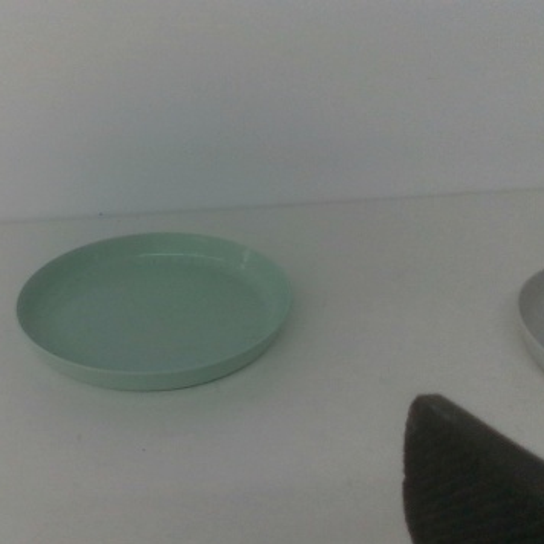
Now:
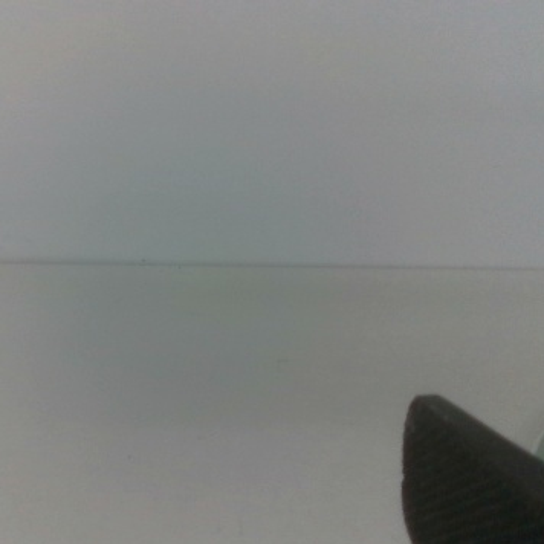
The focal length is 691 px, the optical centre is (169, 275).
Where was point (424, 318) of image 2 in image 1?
[377, 231]
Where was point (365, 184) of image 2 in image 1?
[302, 105]
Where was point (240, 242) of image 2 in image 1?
[186, 180]
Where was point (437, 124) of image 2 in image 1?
[361, 35]
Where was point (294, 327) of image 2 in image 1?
[247, 244]
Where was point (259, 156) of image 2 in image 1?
[195, 79]
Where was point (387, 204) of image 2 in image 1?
[326, 127]
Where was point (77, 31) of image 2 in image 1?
out of view
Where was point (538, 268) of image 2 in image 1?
[483, 191]
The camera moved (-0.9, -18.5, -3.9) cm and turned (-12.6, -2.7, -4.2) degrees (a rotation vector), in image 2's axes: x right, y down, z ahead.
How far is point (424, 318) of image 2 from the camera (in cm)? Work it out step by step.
Match in image 1: (377, 231)
Lens distortion: small
With the camera's turn undone = (377, 231) rotated by (12.6, 2.7, 4.2) degrees = (430, 90)
Shift in y = 90 - 318 = -228 px
Pixels from centre = 90 - 275 = -185 px
Depth = (focal length * move down - pixels from centre * move ahead) / shift = (691 * (-18.5) - (-185) * (-3.9)) / (-228) = (-12783.5 - 721.5) / (-228) = -13505 / (-228) = 59.2 cm
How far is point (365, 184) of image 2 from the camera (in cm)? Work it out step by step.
Match in image 1: (302, 105)
Lens distortion: small
With the camera's turn undone = (302, 105) rotated by (12.6, 2.7, 4.2) degrees = (368, -58)
Shift in y = -58 - 184 = -242 px
Pixels from centre = -58 - 275 = -333 px
Depth = (focal length * move down - pixels from centre * move ahead) / shift = (691 * (-18.5) - (-333) * (-3.9)) / (-242) = (-12783.5 - 1298.7) / (-242) = -14082.2 / (-242) = 58.2 cm
